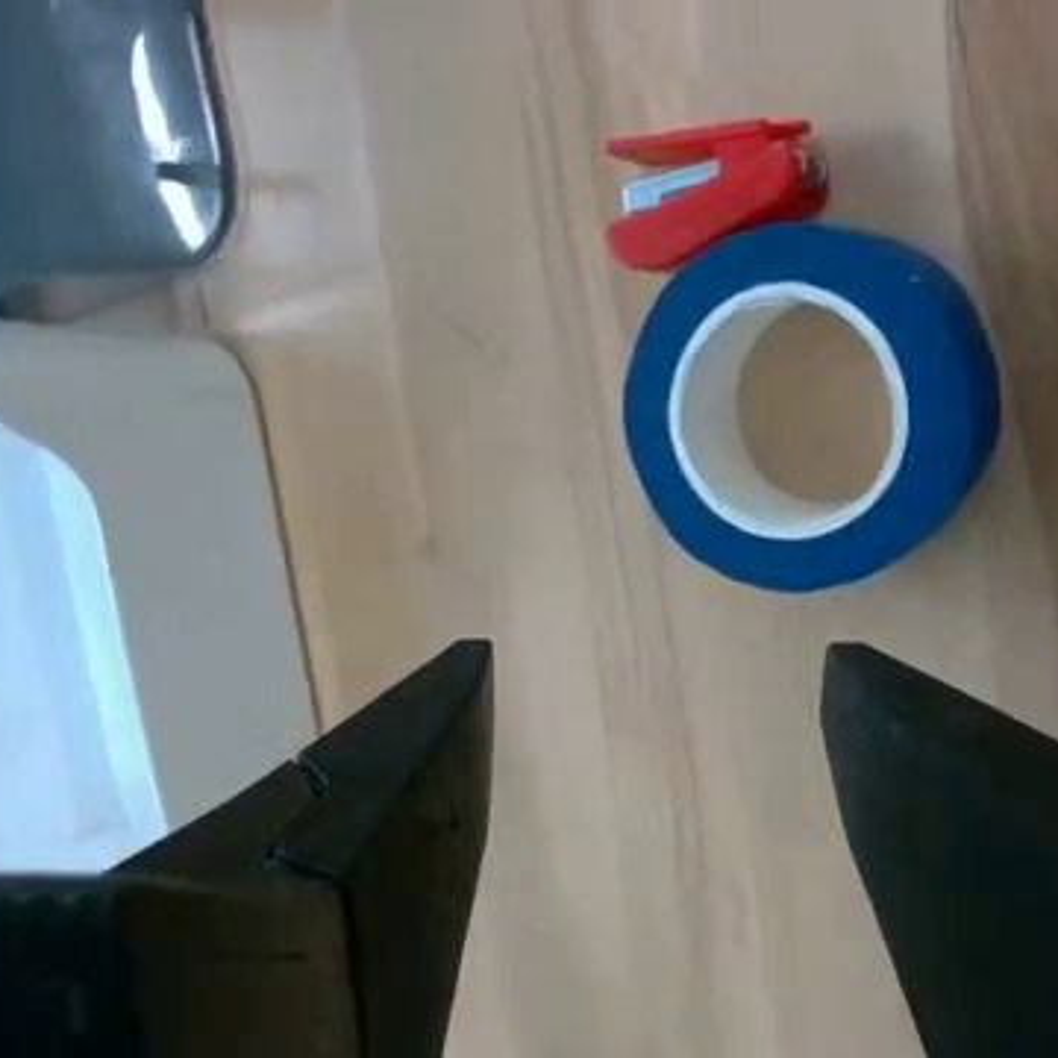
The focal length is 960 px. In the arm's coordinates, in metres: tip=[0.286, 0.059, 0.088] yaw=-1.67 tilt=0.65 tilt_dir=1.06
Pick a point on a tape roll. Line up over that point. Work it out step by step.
Tape roll: pixel (792, 545)
Where the gripper would land: (897, 596)
Error right in the picture ≈ -0.010 m
Error up in the picture ≈ 0.012 m
Picture right, in the arm's axes = (cos(yaw), sin(yaw)) = (cos(-1.67), sin(-1.67)) = (-0.099, -0.995)
Picture up, in the arm's axes = (-sin(yaw), cos(yaw)) = (0.995, -0.099)
Move = error right * picture right + error up * picture up = -0.010 * (-0.099, -0.995) + 0.012 * (0.995, -0.099) = (0.013, 0.009) m
Target = tip + move = (0.286, 0.059) + (0.013, 0.009) = (0.299, 0.068) m
Distance to move = sqrt(0.013^2 + 0.009^2) = 0.016 m
Lined up already (within 0.02 m)? 0.016 < 0.02, so yes
